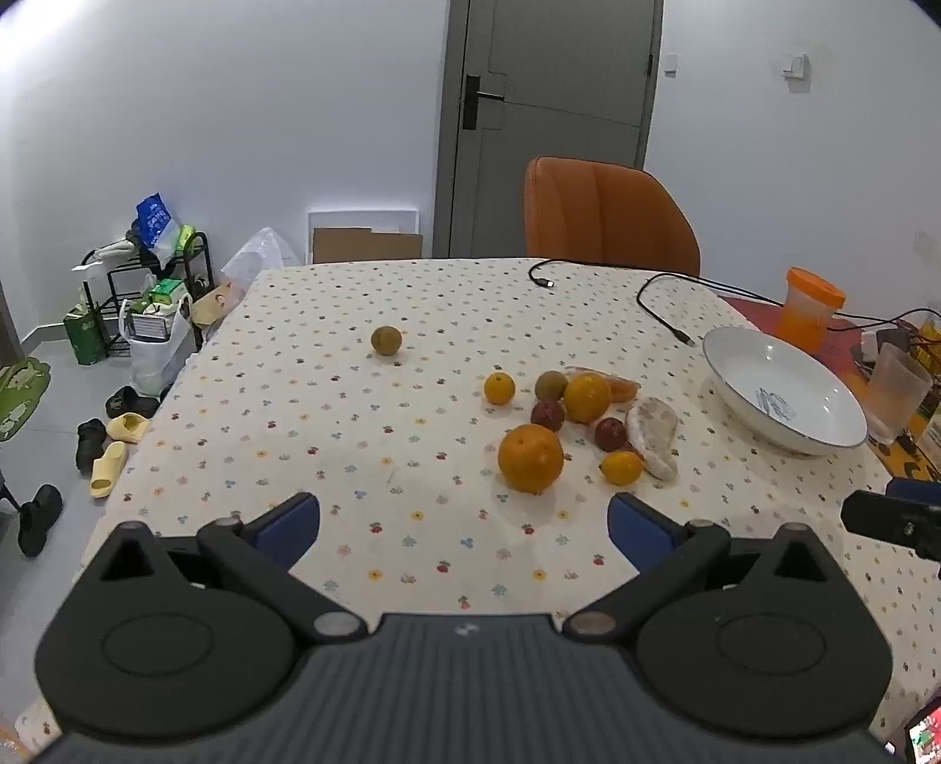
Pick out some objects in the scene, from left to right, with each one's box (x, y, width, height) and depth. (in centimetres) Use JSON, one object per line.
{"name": "black metal rack", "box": [81, 232, 134, 124], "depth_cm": 151.4}
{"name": "yellow slipper", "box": [90, 441, 38, 57], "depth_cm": 104.8}
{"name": "yellow slipper", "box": [106, 413, 43, 31], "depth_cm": 123.5}
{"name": "black shoe", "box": [106, 386, 54, 33], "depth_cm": 130.2}
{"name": "brown-green round fruit", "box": [371, 326, 31, 30], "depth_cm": 38.2}
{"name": "orange fruit", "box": [483, 372, 32, 33], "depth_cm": 33.5}
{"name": "orange fruit", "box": [498, 424, 66, 70], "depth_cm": 25.8}
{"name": "brown leather chair", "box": [524, 157, 176, 119], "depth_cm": 74.6}
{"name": "brown-green round fruit", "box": [530, 401, 35, 32], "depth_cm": 31.2}
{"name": "brown-green round fruit", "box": [535, 371, 33, 30], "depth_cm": 33.7}
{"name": "orange fruit", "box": [563, 373, 49, 51], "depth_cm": 31.7}
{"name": "brown-green round fruit", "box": [595, 417, 33, 36], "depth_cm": 30.2}
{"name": "small yellow fruit", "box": [599, 451, 44, 36], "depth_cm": 27.5}
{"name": "white bowl", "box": [703, 327, 164, 128], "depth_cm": 39.0}
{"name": "orange plastic jar", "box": [775, 267, 71, 87], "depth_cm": 45.7}

